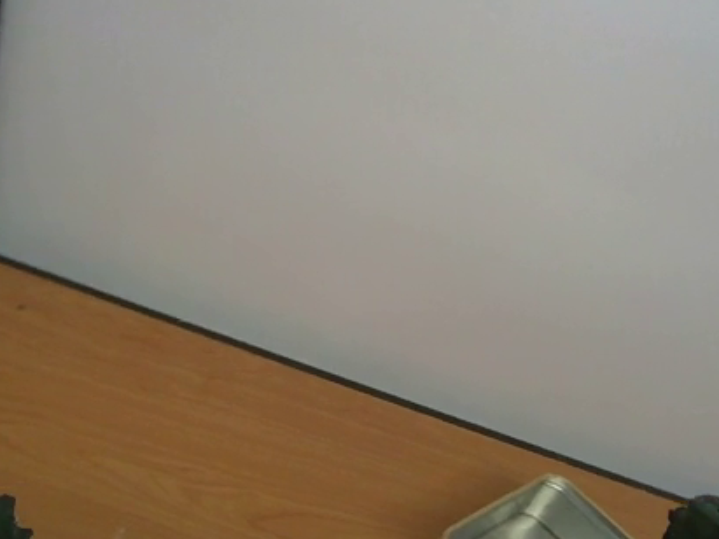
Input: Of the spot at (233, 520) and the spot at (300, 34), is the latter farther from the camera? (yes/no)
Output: Yes
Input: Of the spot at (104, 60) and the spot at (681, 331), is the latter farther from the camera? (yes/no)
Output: Yes
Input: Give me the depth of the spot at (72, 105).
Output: 61.7 cm
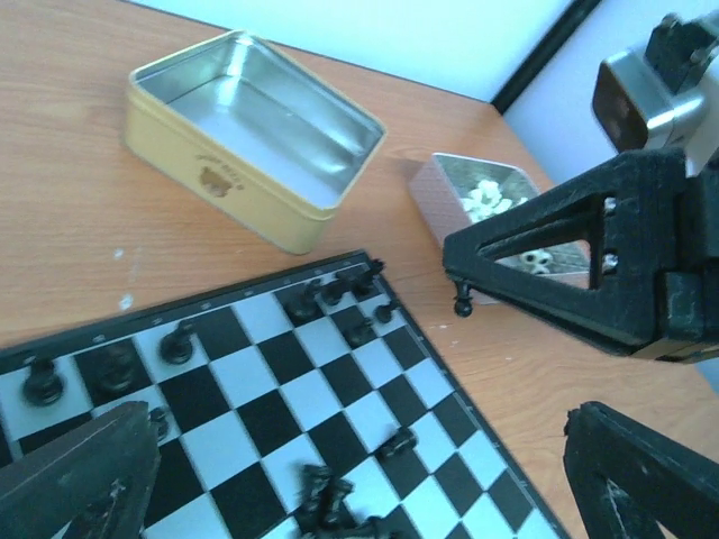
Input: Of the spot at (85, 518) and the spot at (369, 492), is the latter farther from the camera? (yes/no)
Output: Yes
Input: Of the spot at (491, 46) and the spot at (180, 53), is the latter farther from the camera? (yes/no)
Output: No
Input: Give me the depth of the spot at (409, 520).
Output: 25.9 cm
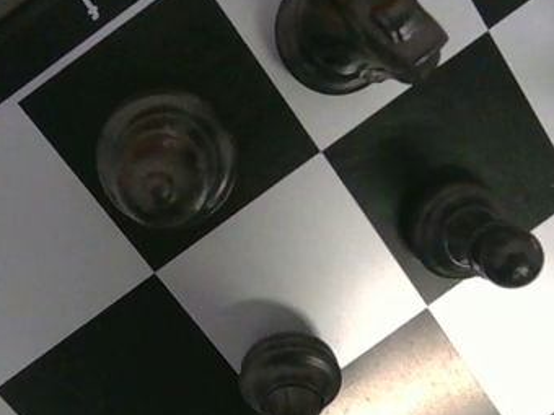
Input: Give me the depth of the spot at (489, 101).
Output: 10.0 cm
